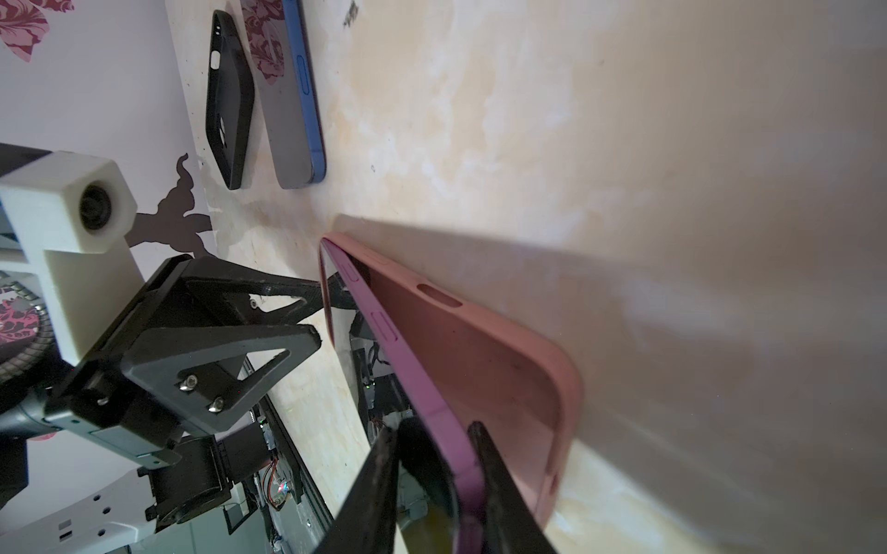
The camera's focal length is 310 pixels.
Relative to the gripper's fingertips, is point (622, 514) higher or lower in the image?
lower
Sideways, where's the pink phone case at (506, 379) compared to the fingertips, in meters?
right by 0.025 metres
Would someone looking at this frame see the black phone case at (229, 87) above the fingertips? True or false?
true
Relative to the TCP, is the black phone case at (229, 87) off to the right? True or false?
false
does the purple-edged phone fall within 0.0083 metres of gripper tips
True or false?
false
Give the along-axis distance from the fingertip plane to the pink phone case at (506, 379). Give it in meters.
0.009 metres
